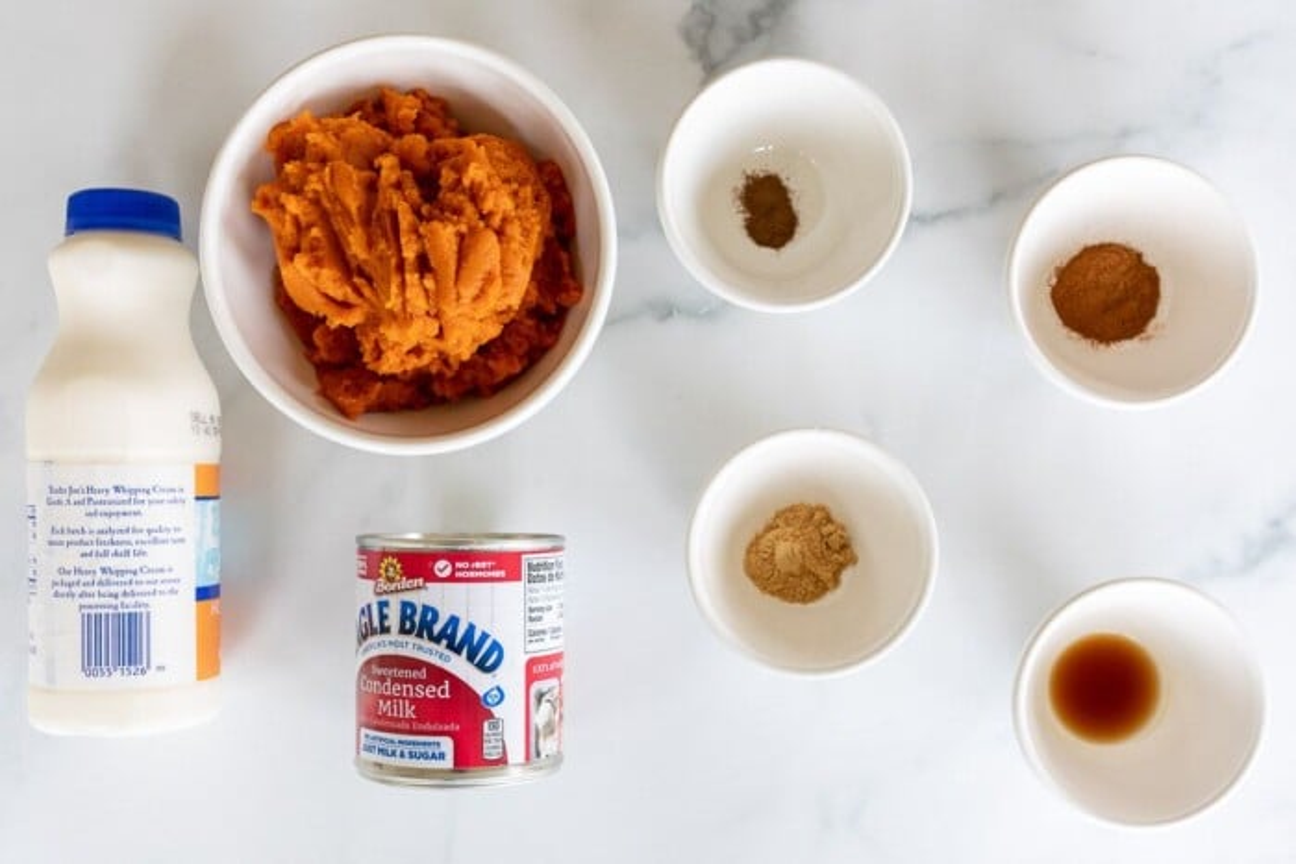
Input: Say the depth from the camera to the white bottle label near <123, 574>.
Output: It's 70.0 centimeters away.
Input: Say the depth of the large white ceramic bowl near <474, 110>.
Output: It's 71.8 centimeters away.
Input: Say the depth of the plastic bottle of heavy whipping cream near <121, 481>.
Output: It's 69.7 centimeters away.
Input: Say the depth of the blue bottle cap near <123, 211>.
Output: It's 69.4 centimeters away.
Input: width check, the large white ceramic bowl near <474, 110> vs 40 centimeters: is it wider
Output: Nope
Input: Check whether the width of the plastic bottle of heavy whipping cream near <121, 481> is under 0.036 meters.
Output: Nope
